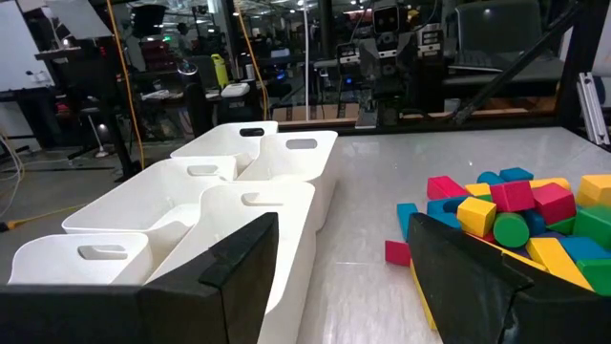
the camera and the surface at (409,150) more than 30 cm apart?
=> Yes
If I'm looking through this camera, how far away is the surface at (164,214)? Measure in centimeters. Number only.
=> 48.8
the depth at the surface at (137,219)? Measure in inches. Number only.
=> 17.3
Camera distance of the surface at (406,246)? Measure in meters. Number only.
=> 0.325
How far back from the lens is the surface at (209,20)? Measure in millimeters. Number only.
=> 3233
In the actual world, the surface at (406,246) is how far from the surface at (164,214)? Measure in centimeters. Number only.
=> 36.9
